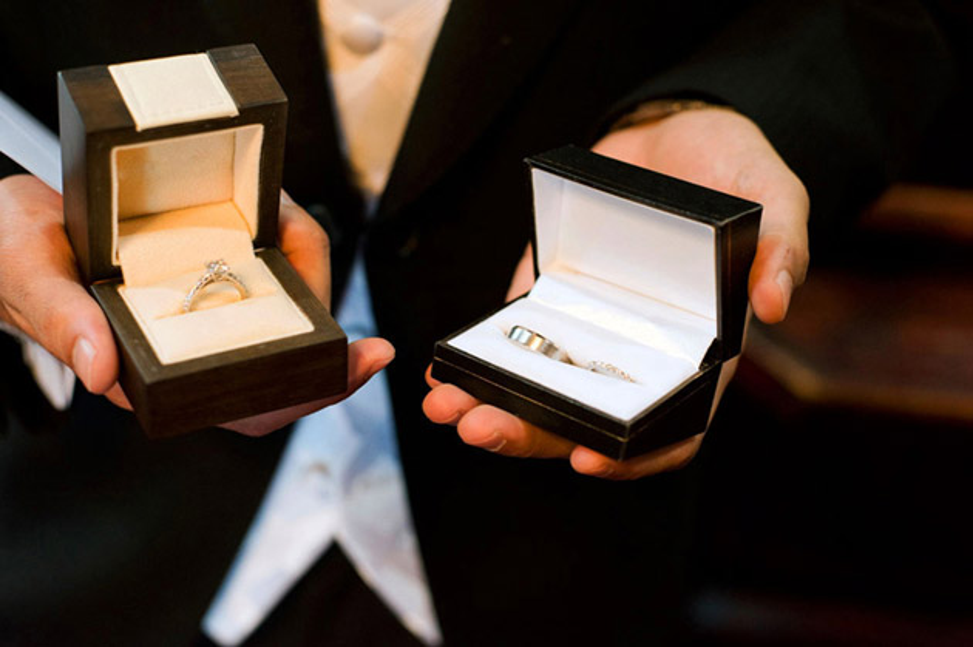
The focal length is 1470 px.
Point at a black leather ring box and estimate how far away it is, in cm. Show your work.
Location: (615, 308)
Edges: (535, 422), (698, 187)
Span in the image = √((698 − 535)² + (422 − 187)²) = 286 px
True span ≈ 8.8 cm
Distance = focal length × true span ÷ span in the image = 1470 × 8.8 ÷ 286 = 45.2 cm
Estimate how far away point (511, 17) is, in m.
0.472
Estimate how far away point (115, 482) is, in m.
0.515
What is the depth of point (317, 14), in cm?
47.4
